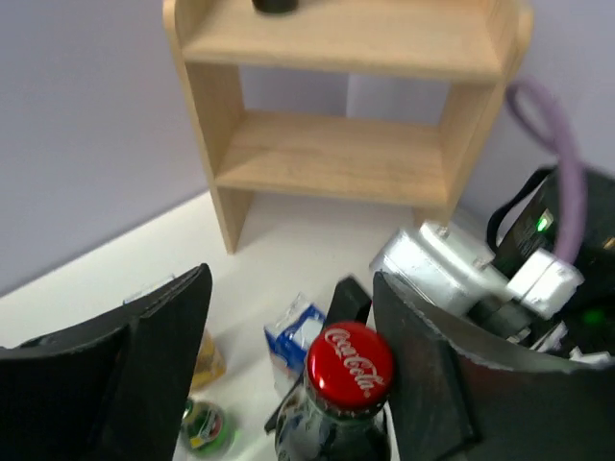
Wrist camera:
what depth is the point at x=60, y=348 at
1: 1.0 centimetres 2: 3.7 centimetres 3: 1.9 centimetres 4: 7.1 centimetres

4: 7.1 centimetres

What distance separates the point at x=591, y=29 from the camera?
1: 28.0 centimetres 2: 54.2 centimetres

2: 54.2 centimetres

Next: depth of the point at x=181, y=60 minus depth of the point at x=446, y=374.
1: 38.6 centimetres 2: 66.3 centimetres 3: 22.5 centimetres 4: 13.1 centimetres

1: 38.6 centimetres

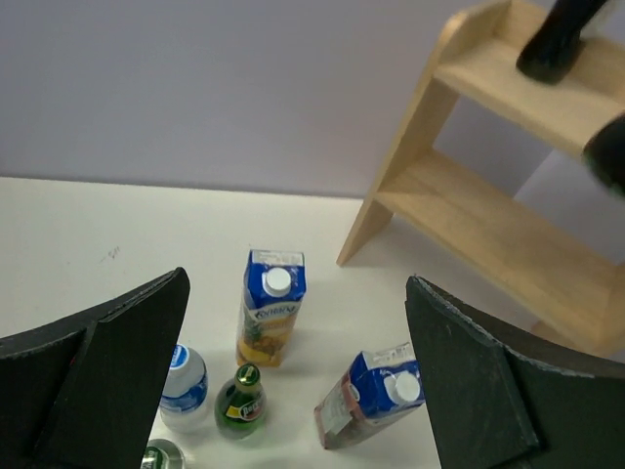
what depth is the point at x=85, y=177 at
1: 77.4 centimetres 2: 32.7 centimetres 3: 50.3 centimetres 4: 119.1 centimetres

1: 77.4 centimetres

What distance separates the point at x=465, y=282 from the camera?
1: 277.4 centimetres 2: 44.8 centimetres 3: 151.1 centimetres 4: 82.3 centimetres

4: 82.3 centimetres

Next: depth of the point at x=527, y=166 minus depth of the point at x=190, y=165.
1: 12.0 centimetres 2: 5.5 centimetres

1: 12.0 centimetres

